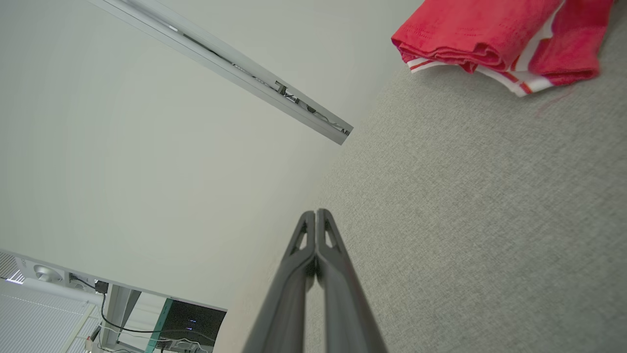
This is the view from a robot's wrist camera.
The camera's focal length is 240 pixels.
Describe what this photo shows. A tilted view shows dark gripper fingers above a grey textured surface, with a folded red and white cloth on it, a pale panel or wall to the left, and some cables and equipment in the lower left.
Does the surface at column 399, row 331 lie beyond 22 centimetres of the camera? no
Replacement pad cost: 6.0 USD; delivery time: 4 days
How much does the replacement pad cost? 6.0 USD
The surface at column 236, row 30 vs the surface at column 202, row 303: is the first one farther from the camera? no
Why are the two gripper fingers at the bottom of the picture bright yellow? They aren't yellow; they're dark grey.
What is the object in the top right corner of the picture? A folded red and white cloth
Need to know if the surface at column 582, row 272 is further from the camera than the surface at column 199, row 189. no
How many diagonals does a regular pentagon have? A regular pentagon has five diagonals.
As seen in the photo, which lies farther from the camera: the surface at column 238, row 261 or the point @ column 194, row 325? Given the surface at column 238, row 261 and the point @ column 194, row 325, the farther one from the lens is the point @ column 194, row 325.
